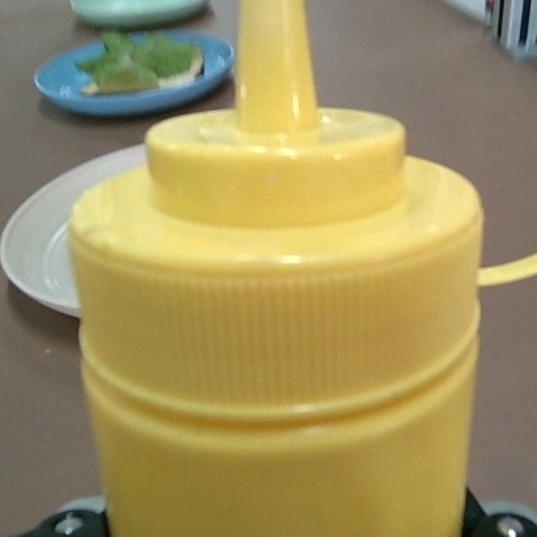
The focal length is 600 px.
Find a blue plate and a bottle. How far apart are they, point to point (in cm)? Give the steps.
Blue plate: at (63, 87), depth: about 59.2 cm
Bottle: at (280, 338), depth: about 6.5 cm
Difference across the image: about 32.5 cm
Depth difference = 59.2 - 6.5 = 52.7 cm
Total distance = sqrt(difference across the image^2 + depth difference^2) = sqrt(32.5^2 + 52.7^2) = 61.9 cm
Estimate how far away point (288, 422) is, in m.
0.068
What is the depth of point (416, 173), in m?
0.087
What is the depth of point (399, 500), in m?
0.078
